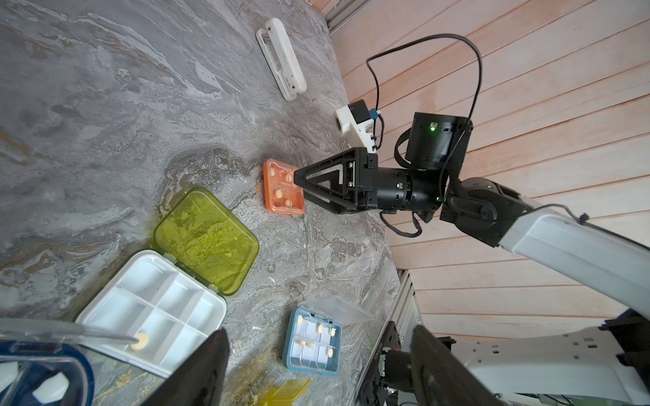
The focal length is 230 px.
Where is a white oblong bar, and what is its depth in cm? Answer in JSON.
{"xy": [281, 58], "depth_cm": 35.3}
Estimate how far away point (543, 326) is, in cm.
58.3
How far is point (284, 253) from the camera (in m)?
0.32
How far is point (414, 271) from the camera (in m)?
0.72
